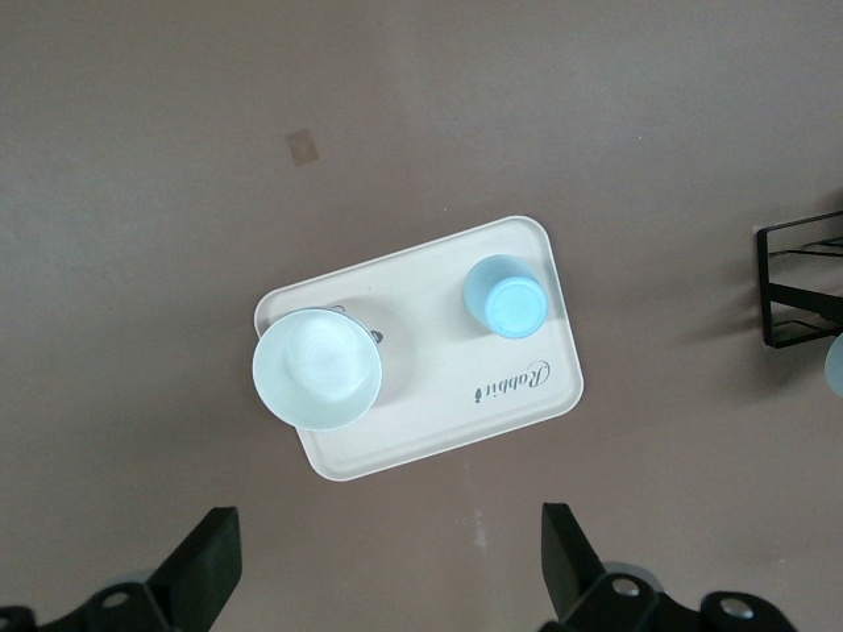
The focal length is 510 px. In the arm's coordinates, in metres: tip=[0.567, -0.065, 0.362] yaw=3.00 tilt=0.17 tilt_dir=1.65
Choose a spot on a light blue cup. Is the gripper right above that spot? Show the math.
Light blue cup: pixel (505, 296)
Going straight down, the gripper lands at: (401, 294)
Offset right in the picture ~ 0.088 m
Offset up in the picture ~ 0.013 m
Picture right, in the arm's axes = (cos(yaw), sin(yaw)) = (cos(3.00), sin(3.00)) = (-0.990, 0.141)
Picture up, in the arm's axes = (-sin(yaw), cos(yaw)) = (-0.141, -0.990)
Move = offset right * picture right + offset up * picture up = 0.088 * (-0.990, 0.141) + 0.013 * (-0.141, -0.990) = (-0.089, 0.000) m
Target = tip + move = (0.567, -0.065) + (-0.089, 0.000) = (0.478, -0.065) m
Distance to move = sqrt((-0.089)**2 + 0.000**2) = 0.089 m
Lined up (within 0.02 m)? 0.089 >= 0.02, so no
